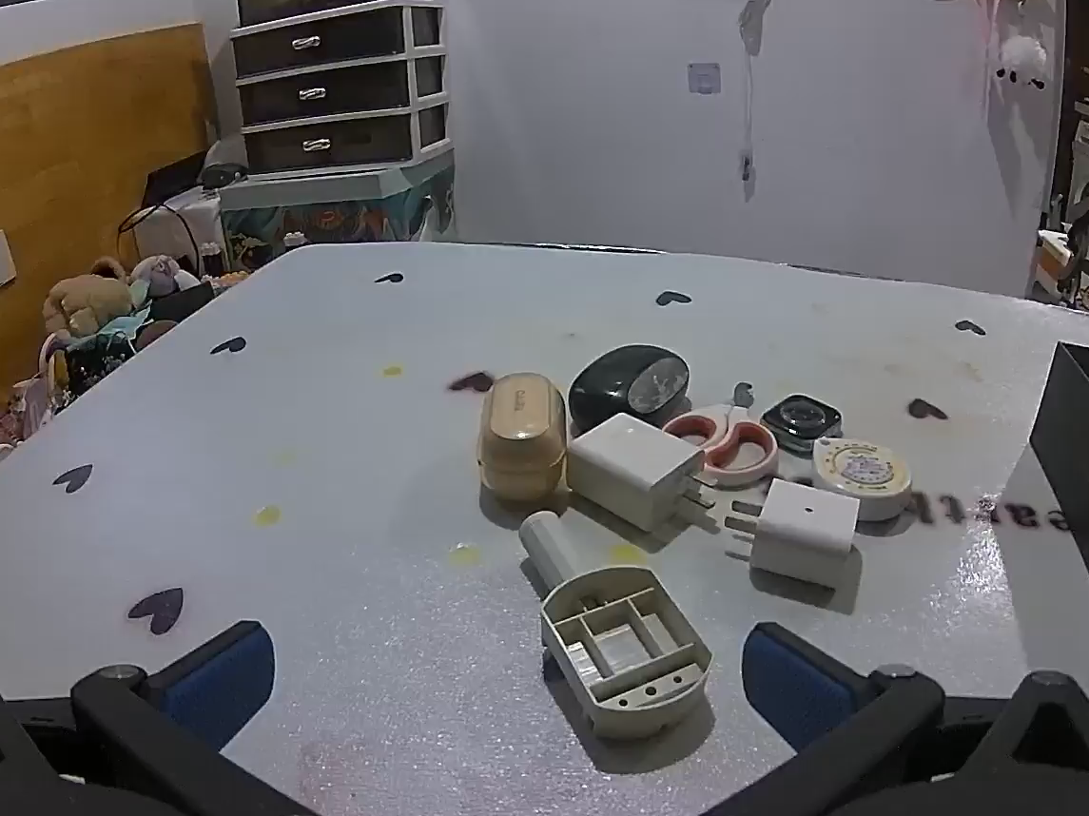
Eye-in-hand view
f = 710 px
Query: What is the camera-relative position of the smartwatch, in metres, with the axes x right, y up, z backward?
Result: 0.159, 0.022, -0.361
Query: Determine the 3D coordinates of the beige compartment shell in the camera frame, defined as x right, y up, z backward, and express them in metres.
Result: 0.043, -0.067, -0.245
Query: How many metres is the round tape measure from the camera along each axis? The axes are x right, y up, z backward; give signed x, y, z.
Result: 0.170, -0.005, -0.310
